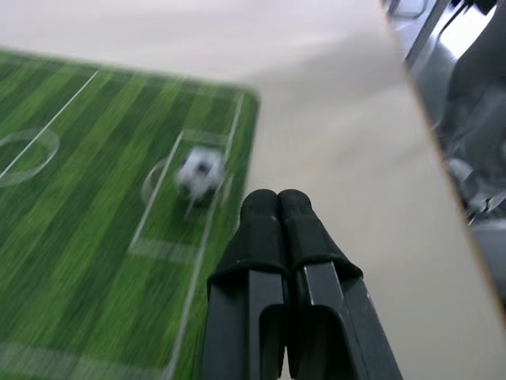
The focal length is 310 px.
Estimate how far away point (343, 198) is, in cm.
16.7
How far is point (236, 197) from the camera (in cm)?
16.1
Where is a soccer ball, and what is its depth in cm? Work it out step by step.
Pixel: (199, 177)
Edges: (182, 163), (220, 185)
Size in the image = sqrt((220 - 182)^2 + (185 - 163)^2) = 44 px
Physical size ≈ 2.3 cm
Depth = focal length * physical size / size in the image = 310 * 2.3 / 44 = 16.2 cm
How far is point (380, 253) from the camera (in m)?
0.146
